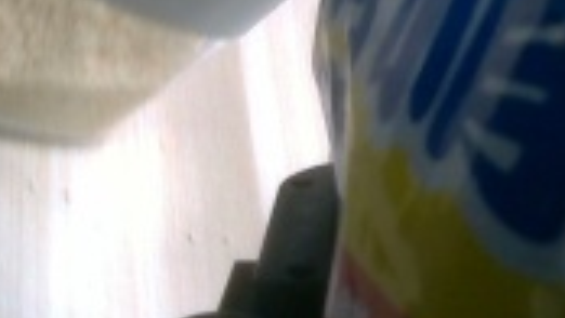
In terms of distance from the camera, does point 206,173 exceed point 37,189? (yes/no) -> yes
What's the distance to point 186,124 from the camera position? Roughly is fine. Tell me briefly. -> Point 186,124 sits about 258 mm away.
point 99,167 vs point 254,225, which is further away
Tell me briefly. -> Point 254,225 lies farther out.
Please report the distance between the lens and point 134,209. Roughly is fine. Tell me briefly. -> About 227 mm.
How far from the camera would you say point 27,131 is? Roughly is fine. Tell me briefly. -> Approximately 212 mm.
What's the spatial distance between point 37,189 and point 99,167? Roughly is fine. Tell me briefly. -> About 22 mm apart.
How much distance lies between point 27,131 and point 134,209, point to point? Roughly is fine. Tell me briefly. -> Roughly 39 mm.
